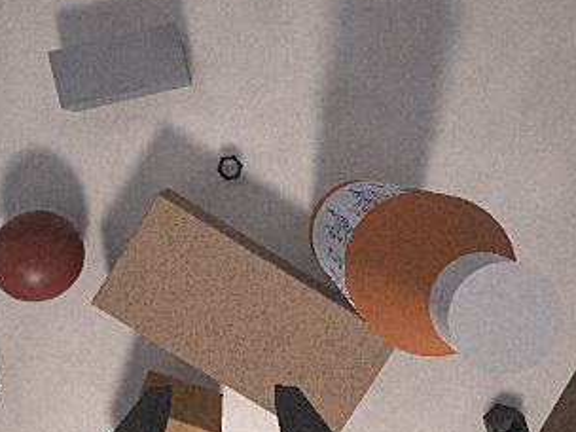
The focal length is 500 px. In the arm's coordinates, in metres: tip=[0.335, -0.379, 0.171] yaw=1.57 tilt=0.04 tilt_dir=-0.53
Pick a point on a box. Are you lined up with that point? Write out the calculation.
Box: pixel (241, 311)
Spot straight below the gripper: (227, 298)
Error right in the picture ≈ 0.007 m
Error up in the picture ≈ -0.007 m
Picture right, in the arm's axes = (cos(yaw), sin(yaw)) = (cos(1.57), sin(1.57)) = (0.001, 1.000)
Picture up, in the arm's axes = (-sin(yaw), cos(yaw)) = (-1.000, 0.001)
Move = error right × picture right + error up × picture up = 0.007 × (0.001, 1.000) + (-0.007) × (-1.000, 0.001) = (0.007, 0.007) m
New position = tip + move = (0.335, -0.379) + (0.007, 0.007) = (0.342, -0.372) m
Length of the move = √(0.007² + 0.007²) = 0.010 m
Lined up (within 0.02 m)? 0.010 < 0.02, so yes
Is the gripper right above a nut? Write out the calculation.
Nut: pixel (235, 173)
Spot straight below the gripper: (227, 298)
Error right in the picture ≈ 0.004 m
Error up in the picture ≈ 0.060 m
Picture right, in the arm's axes = (cos(yaw), sin(yaw)) = (cos(1.57), sin(1.57)) = (0.001, 1.000)
Picture up, in the arm's axes = (-sin(yaw), cos(yaw)) = (-1.000, 0.001)
Move = error right × picture right + error up × picture up = 0.004 × (0.001, 1.000) + 0.060 × (-1.000, 0.001) = (-0.060, 0.004) m
New position = tip + move = (0.335, -0.379) + (-0.060, 0.004) = (0.275, -0.375) m
Length of the move = √((-0.060)² + 0.004²) = 0.060 m
Lined up (within 0.02 m)? 0.060 ≥ 0.02, so no
